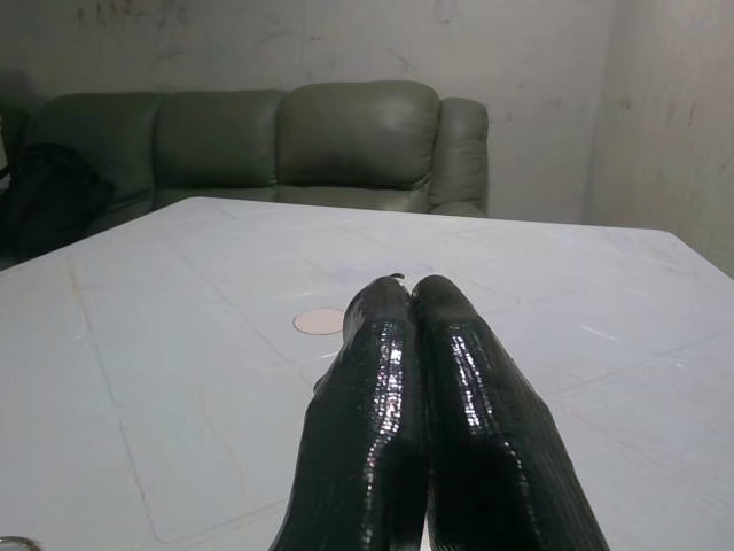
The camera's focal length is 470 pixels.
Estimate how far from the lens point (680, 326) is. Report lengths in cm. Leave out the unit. 38.3
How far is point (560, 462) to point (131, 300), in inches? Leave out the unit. 17.5
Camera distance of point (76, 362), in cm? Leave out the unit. 33.4
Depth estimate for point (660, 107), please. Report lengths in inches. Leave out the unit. 39.2
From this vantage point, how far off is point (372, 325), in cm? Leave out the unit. 7.4
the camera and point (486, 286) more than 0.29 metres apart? yep
